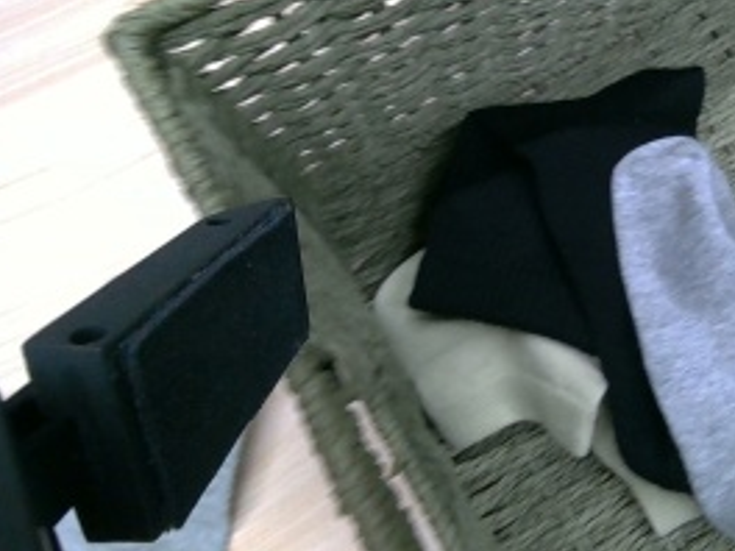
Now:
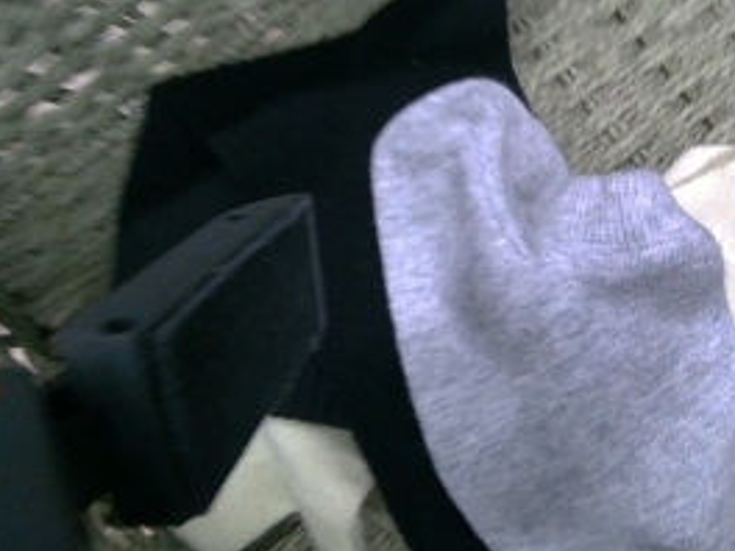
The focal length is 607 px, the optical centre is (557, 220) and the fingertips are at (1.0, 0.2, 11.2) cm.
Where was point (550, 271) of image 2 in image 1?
out of view
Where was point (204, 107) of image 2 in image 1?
[507, 128]
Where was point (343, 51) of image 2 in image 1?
[595, 107]
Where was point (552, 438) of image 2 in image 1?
out of view
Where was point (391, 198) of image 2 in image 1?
[626, 204]
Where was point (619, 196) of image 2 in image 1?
out of view
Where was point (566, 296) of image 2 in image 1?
out of view
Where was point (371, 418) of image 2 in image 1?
[609, 344]
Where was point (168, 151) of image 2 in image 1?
[477, 154]
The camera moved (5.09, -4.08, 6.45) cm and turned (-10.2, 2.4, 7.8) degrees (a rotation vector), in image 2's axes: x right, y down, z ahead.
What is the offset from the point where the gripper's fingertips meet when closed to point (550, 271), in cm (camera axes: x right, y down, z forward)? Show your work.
In image 1: out of view, so can't triangulate
Estimated depth ≈ 12.1 cm
Right of the camera = (x - centre x) · depth / focal length = (550 - 557) · 12.1 / 607 = -0.1 cm
Down from the camera = (y - centre y) · depth / focal length = (271 - 220) · 12.1 / 607 = 1.0 cm
From the fingertips = (right, down, depth) - fingertips = (-0.1, 1.0, 12.1) - (1.0, 0.2, 11.2) = (-1.1, 0.8, 0.9) cm
If I closed now, would that point be between the fingertips? maybe
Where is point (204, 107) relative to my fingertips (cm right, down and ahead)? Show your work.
In image 1: (507, 128)
Lens distortion: small
Without the rotation = (507, 128) rotated by (10.2, -2.4, -7.8) degrees = (458, 23)
Disparity in x = 458 - 204 = 254 px
Pixels from centre = 458 - 557 = -99 px
Depth = (focal length · move right - pixels from centre · move ahead) / disparity = (607 · 5.09 - (-99) · 6.45) / 254 = (3089.63 - (-638.55)) / 254 = 3728.18 / 254 = 14.7 cm
Right of the camera = (x - centre x) · depth / focal length = (204 - 557) · 14.7 / 607 = -8.5 cm
Down from the camera = (y - centre y) · depth / focal length = (107 - 220) · 14.7 / 607 = -2.7 cm
From the fingertips = (right, down, depth) - fingertips = (-8.5, -2.7, 14.7) - (1.0, 0.2, 11.2) = (-9.5, -2.9, 3.5) cm
If I closed now, would that point be between the fingertips? no
